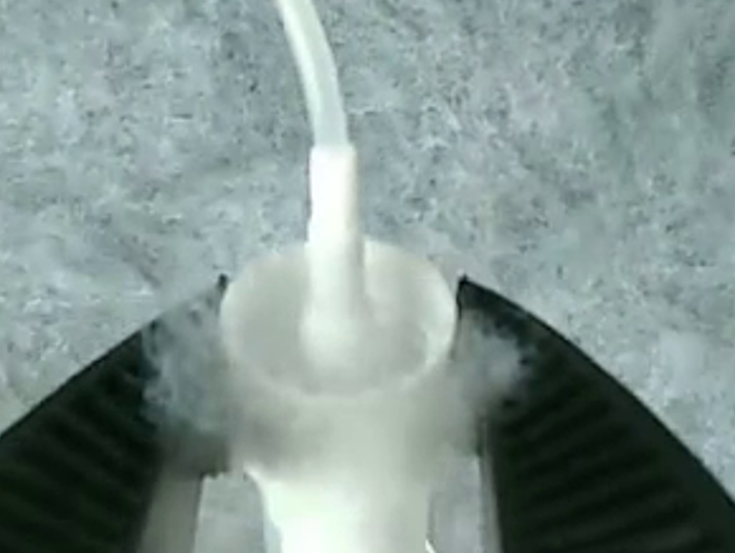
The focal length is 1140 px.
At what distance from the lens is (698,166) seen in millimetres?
183

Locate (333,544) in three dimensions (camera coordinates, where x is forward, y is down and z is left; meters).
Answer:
(0.123, 0.028, 0.004)

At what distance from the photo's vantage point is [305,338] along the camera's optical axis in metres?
0.107

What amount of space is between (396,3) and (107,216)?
0.059 m

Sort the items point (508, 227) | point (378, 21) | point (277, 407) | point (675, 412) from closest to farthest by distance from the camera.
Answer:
point (277, 407)
point (378, 21)
point (508, 227)
point (675, 412)

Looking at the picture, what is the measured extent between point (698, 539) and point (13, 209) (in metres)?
0.127

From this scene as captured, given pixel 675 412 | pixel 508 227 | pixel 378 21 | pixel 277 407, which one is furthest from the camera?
pixel 675 412

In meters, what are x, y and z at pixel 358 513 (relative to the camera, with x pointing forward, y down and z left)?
(0.118, 0.024, 0.001)

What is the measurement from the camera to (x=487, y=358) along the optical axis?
0.115 m

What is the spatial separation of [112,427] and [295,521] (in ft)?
0.080

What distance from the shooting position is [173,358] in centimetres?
11.1

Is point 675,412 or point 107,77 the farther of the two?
point 675,412

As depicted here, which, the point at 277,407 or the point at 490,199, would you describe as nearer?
the point at 277,407

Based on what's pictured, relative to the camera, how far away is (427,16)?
16.7cm

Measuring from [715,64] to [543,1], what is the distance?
2.9 cm

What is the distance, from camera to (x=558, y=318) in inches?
7.82

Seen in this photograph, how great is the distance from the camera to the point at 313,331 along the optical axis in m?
0.107

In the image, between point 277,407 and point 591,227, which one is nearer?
point 277,407

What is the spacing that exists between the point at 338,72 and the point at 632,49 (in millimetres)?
44

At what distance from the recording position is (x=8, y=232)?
18.6 centimetres

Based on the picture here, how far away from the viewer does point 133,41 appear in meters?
0.168

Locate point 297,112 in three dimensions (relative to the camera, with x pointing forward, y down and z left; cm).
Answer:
(17.5, -2.5, 1.1)
